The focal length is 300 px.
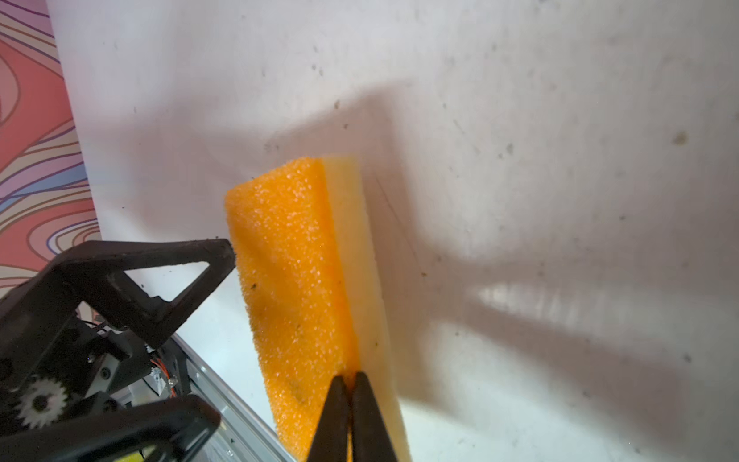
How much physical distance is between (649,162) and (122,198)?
1.609 feet

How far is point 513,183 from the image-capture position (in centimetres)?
9.1

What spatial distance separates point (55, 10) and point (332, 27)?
555 millimetres

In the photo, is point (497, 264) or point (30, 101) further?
point (30, 101)

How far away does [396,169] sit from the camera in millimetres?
113

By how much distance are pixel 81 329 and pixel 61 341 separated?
12mm

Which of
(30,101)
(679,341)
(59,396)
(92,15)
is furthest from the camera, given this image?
(30,101)

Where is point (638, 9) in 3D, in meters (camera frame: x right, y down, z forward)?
(0.058, -0.045, 0.069)

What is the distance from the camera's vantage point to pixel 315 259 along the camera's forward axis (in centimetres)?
9.0

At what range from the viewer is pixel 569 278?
9.0 cm

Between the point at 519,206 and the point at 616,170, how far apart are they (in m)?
0.023

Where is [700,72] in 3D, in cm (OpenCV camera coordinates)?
(6.8, -3.1, 6.6)

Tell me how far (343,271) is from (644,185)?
77 mm

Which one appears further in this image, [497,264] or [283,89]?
[283,89]

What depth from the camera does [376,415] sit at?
0.250 feet

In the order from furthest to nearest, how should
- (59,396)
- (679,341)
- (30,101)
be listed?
(30,101) → (59,396) → (679,341)

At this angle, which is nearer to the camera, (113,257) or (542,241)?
(542,241)

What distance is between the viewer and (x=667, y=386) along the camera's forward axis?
84 millimetres

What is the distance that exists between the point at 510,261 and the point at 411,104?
5.8 cm

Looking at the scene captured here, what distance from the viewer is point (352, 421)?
0.268ft

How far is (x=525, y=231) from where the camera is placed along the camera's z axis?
0.093 metres

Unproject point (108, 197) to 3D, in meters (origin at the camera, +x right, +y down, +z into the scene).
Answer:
(-0.391, -0.048, 0.416)

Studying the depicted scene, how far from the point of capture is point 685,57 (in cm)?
6.7
